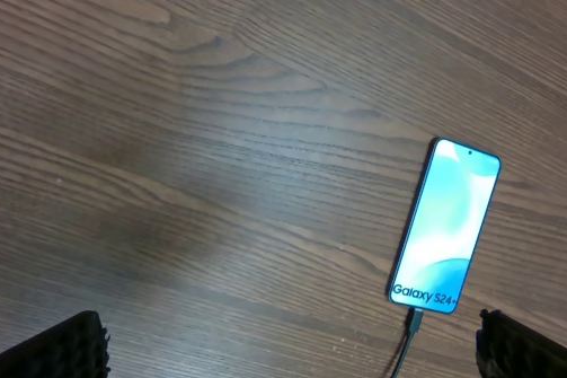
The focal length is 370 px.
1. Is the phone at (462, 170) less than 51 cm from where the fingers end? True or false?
True.
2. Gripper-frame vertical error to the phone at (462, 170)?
Down by 4.8 cm.
